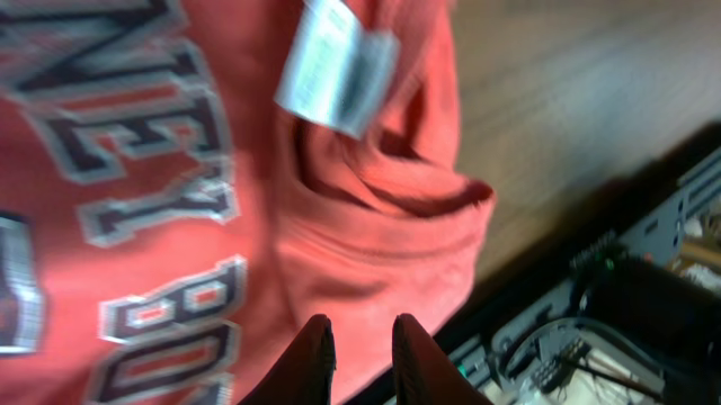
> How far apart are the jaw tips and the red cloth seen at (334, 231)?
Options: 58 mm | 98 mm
58 mm
